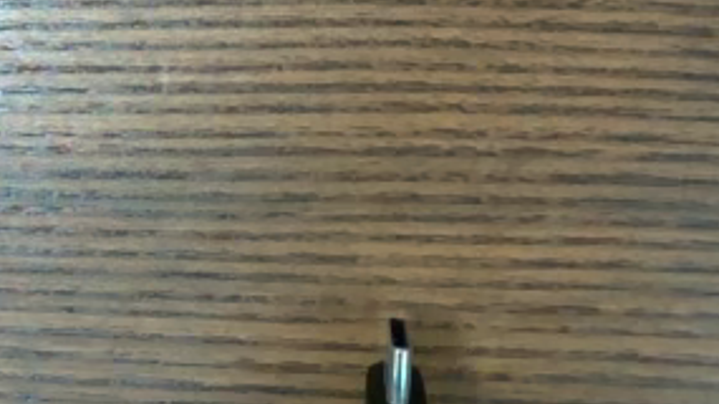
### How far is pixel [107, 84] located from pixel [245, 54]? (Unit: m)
0.016 m.

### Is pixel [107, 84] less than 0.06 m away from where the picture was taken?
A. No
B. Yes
A

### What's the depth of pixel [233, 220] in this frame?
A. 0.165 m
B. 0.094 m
B

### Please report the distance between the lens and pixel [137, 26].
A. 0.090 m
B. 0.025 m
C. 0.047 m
A

